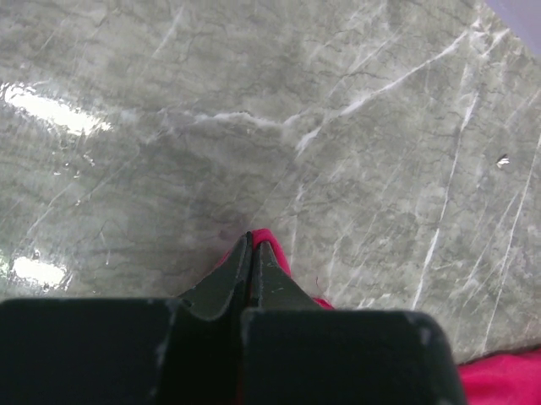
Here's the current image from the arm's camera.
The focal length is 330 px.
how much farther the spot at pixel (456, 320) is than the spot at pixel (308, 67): 0.095 m.
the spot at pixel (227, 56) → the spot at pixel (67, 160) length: 0.097 m.
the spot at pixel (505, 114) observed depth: 0.271 m.
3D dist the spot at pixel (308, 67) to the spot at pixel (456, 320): 0.253 m.
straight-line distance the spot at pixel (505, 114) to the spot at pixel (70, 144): 0.316 m.
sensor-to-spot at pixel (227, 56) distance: 0.178 m.
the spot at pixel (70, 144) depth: 0.156 m.
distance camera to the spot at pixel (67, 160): 0.157 m.
